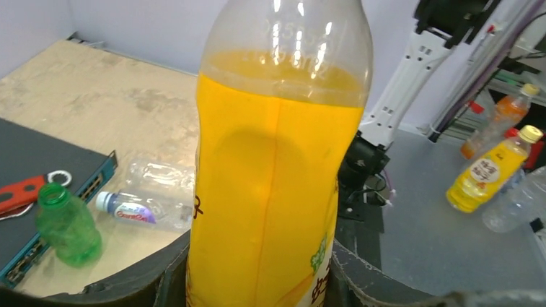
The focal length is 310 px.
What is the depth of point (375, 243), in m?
0.600
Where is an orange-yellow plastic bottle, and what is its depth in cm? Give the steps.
Position in the image: (479, 183)
Edges: (454, 206), (536, 128)
Apparent span = sqrt((536 - 454)**2 + (206 - 128)**2) = 113 px
Physical span ~ 21.9 cm
Distance from the camera = focal length * physical span / apparent span = 310 * 21.9 / 113 = 60.1 cm
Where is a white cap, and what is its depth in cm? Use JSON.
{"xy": [104, 195], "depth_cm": 49.8}
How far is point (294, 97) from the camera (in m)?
0.066
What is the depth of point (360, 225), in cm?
62.0
